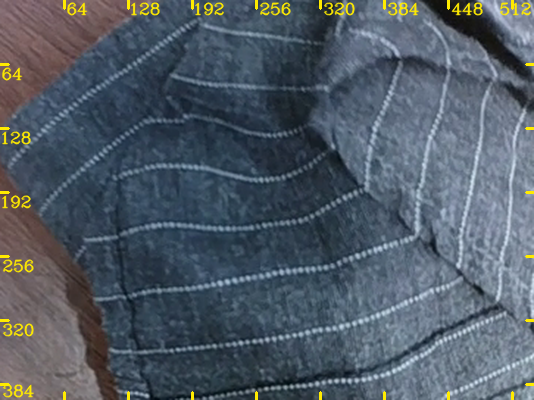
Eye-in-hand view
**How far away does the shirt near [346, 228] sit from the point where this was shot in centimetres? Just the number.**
9.4

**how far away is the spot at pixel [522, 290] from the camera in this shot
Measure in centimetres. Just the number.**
9.6

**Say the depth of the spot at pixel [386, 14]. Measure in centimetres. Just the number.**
9.0

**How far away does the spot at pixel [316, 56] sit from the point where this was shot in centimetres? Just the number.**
9.8

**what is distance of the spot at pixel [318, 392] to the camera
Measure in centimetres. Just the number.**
9.0

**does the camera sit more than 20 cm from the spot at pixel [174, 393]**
No

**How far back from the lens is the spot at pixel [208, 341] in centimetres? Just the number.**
8.9

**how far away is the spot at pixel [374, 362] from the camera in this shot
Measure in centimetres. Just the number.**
9.0

